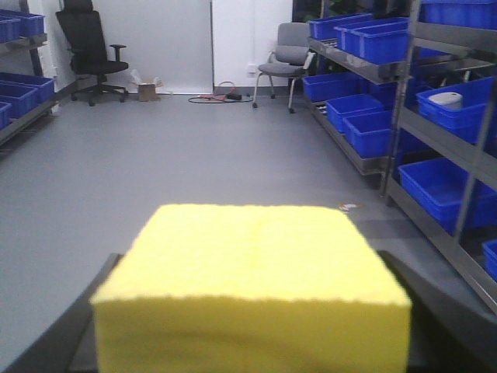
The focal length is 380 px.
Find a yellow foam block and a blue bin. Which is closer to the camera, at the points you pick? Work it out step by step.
Yellow foam block: at (220, 289), depth: about 7.0 cm
Blue bin: at (433, 182), depth: about 198.5 cm
Depths: 7.0 < 198.5
Closer: yellow foam block
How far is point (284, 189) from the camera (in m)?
2.344
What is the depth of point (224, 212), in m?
0.102
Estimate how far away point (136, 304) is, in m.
0.069
